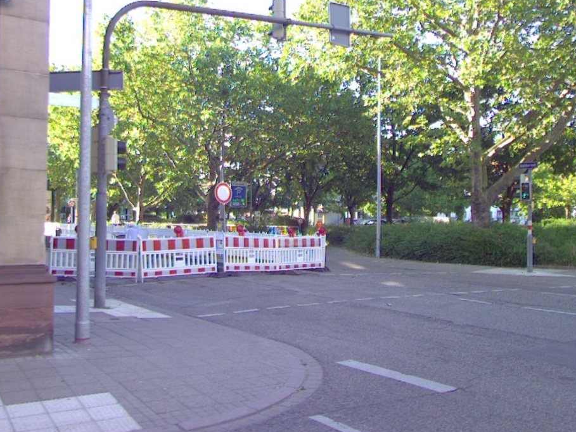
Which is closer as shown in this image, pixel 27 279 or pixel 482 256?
pixel 27 279

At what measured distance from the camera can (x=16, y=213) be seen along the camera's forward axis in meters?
6.36

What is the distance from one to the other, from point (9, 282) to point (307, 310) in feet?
16.8

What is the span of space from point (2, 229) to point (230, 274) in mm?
9499

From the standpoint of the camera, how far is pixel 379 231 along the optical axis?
1109 inches

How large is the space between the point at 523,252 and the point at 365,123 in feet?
42.9

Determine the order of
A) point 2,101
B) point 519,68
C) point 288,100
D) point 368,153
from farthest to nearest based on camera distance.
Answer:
point 368,153
point 288,100
point 519,68
point 2,101

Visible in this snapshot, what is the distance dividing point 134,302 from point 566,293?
884 centimetres

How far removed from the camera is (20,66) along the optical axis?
6333 millimetres

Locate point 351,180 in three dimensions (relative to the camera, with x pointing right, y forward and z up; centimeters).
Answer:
(502, 5168, 282)

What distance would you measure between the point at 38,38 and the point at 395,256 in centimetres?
2055

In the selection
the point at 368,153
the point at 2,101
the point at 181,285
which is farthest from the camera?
the point at 368,153

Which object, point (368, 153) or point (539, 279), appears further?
point (368, 153)

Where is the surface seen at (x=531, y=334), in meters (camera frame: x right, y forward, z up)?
(3.17, 8.62, -1.49)

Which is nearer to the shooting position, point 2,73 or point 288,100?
point 2,73

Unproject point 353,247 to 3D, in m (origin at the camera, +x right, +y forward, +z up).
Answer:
(3.10, 30.71, -1.44)

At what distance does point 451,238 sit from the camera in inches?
967

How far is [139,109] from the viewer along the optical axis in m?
37.4

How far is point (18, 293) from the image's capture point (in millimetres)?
6283

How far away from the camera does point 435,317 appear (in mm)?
9677

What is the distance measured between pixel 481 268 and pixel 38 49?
17.2m

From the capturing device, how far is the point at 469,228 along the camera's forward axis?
79.2ft

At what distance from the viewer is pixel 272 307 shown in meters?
10.5
